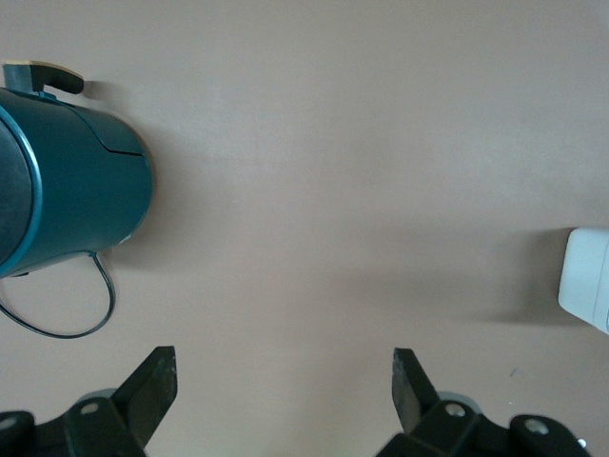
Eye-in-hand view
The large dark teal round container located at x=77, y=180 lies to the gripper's left.
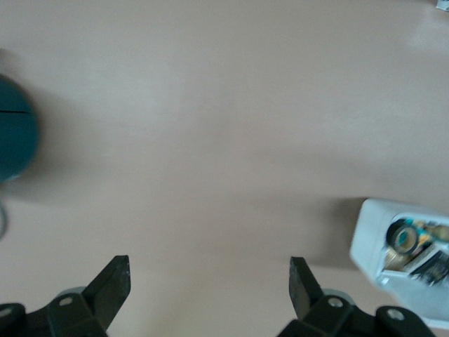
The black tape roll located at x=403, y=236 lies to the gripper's right.
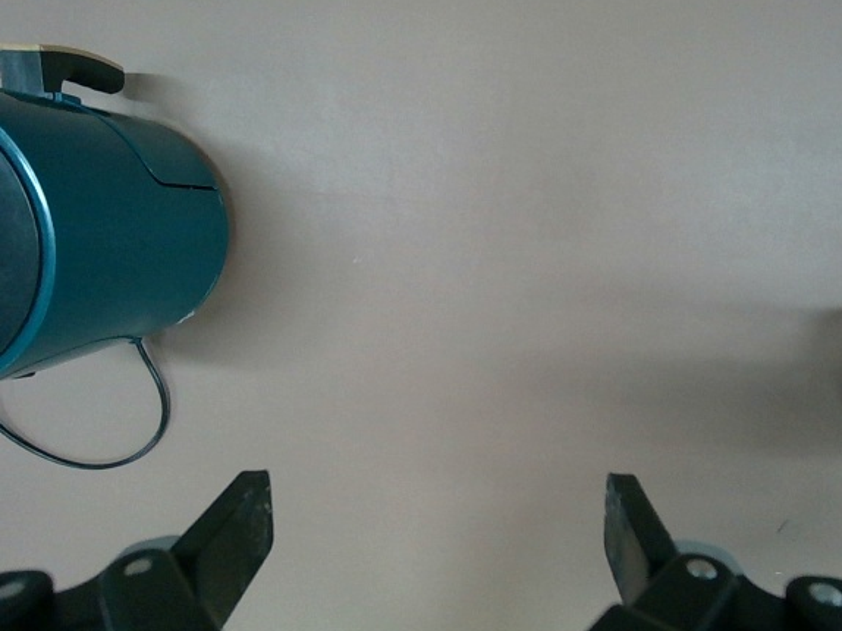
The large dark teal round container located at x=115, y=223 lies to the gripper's left.
